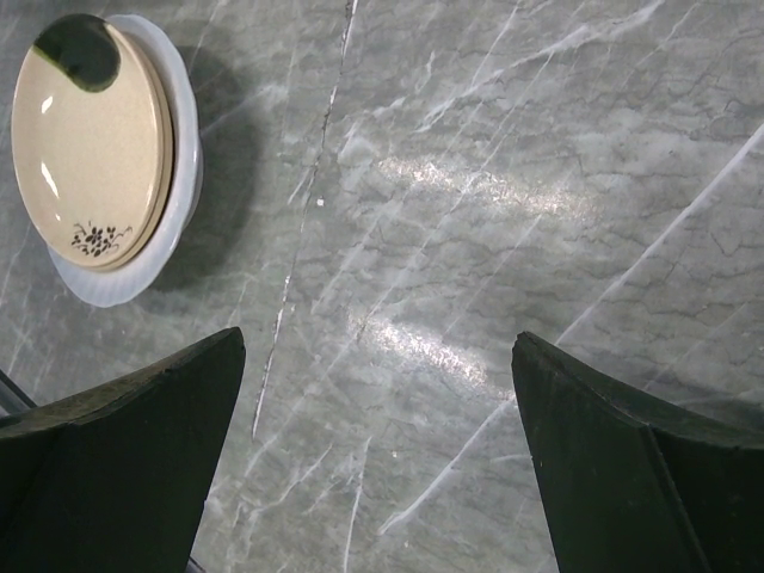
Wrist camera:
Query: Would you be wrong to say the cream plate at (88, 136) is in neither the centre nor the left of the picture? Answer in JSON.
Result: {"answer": "yes"}
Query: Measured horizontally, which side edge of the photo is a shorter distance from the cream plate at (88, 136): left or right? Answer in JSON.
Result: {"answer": "left"}
